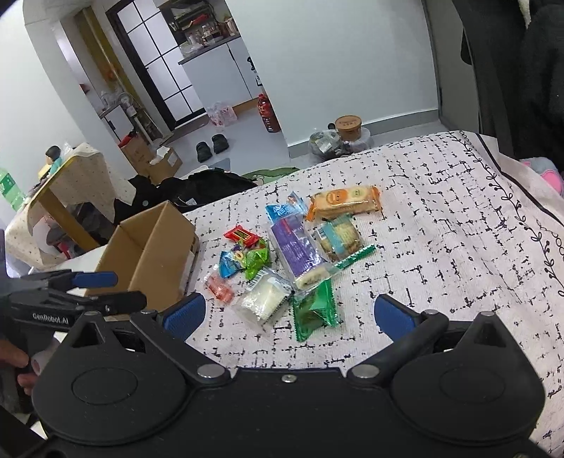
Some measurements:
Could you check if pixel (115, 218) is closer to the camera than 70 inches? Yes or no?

Yes

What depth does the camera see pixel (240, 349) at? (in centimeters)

30 centimeters

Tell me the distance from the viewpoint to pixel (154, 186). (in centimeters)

147 centimeters

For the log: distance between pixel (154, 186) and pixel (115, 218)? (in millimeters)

356 millimeters

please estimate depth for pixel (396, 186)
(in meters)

0.35 meters

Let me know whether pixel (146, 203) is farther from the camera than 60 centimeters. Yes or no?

Yes

